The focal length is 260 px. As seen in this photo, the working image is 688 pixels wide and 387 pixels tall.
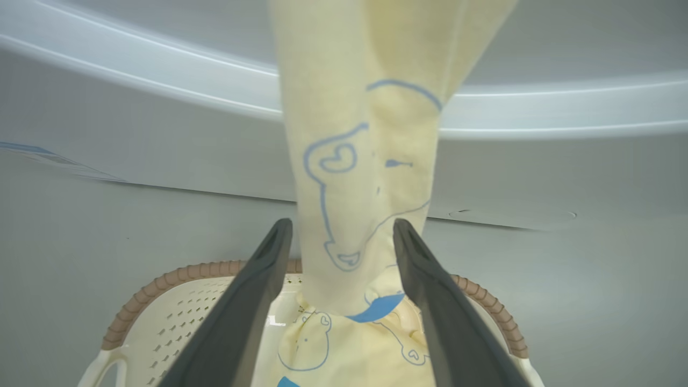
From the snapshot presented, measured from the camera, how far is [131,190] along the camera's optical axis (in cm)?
32.3

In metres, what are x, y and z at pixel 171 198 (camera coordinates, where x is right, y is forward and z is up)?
(-0.208, 0.322, -0.014)

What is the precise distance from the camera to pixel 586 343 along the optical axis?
342mm

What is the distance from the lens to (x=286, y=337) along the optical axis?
228 mm

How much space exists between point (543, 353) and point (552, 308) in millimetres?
60

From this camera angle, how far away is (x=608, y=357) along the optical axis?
0.340m

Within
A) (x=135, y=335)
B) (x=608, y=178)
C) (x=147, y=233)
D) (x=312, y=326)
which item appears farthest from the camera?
(x=147, y=233)

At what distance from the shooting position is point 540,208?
225 mm

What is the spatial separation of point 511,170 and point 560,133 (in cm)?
4.5

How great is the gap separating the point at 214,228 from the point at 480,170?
286 mm

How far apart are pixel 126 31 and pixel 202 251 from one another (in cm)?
25.7

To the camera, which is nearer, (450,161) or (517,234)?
(450,161)

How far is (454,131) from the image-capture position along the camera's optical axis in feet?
0.400

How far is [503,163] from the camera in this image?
0.144 metres

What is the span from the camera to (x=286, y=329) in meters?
0.232

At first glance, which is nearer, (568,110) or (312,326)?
(568,110)

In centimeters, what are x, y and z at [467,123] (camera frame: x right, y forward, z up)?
(5.8, 11.9, 2.9)

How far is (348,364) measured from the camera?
0.686 feet

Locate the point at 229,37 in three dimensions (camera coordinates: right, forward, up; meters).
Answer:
(-0.044, 0.103, 0.059)

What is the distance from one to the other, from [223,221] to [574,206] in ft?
1.124

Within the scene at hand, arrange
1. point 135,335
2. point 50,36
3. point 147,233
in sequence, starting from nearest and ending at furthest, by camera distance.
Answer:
point 50,36 < point 135,335 < point 147,233

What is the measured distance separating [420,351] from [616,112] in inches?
8.70

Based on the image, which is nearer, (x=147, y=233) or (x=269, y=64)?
(x=269, y=64)
